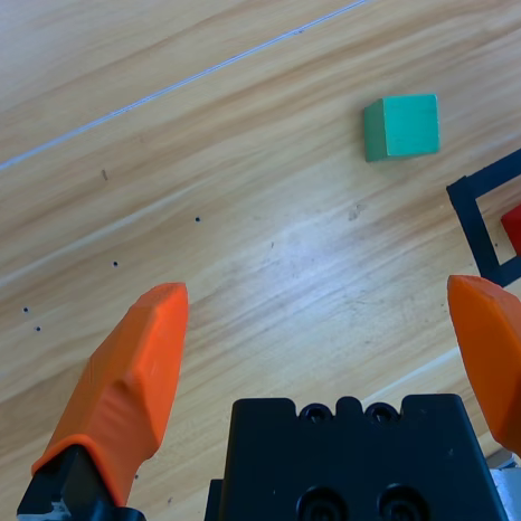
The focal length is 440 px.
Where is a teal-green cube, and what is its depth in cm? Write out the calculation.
Position in the image: (403, 122)
Edges: (365, 130), (438, 124)
Apparent size = sqrt((438 - 365)^2 + (130 - 124)^2) = 73 px
True size ≈ 5.2 cm
Distance from the camera = focal length * true size / apparent size = 440 * 5.2 / 73 = 31.3 cm
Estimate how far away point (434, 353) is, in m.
0.377
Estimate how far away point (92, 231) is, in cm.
31.0
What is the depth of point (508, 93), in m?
0.355
